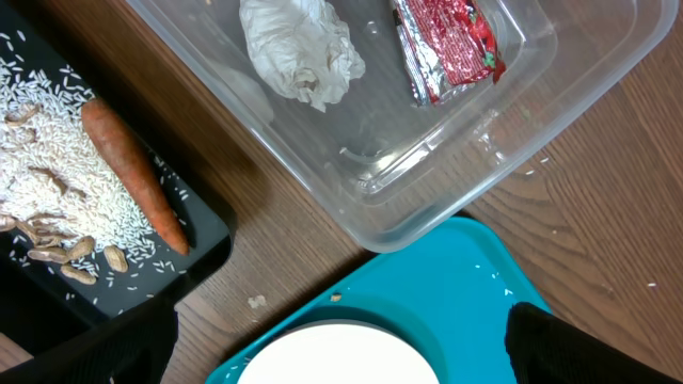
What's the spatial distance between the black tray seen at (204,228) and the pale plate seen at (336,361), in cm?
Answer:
16.1 cm
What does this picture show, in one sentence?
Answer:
It shows a wood-grain surface seen from above, with a black tray of rice, peanuts and a carrot, a clear container holding a tissue and a wrapper, and a blue tray with a white round object.
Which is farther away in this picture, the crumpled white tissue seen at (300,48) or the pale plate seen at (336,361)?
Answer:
the pale plate
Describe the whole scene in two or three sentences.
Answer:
A clear plastic container with a crumpled white tissue and a red and silver wrapper in it sits on a brown wood-grain surface. To the left is a black tray with scattered white rice, peanuts in their shells and a carrot, and at the bottom is a blue tray with a white round object over it. Two dark gripper fingers reach in from the bottom corners.
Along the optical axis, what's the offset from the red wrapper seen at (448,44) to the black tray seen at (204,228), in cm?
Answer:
6.1 cm
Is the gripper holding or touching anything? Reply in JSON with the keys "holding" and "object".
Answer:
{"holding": false, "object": null}
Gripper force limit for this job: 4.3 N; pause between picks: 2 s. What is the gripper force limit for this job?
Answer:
The gripper force limit is 4.3 N.
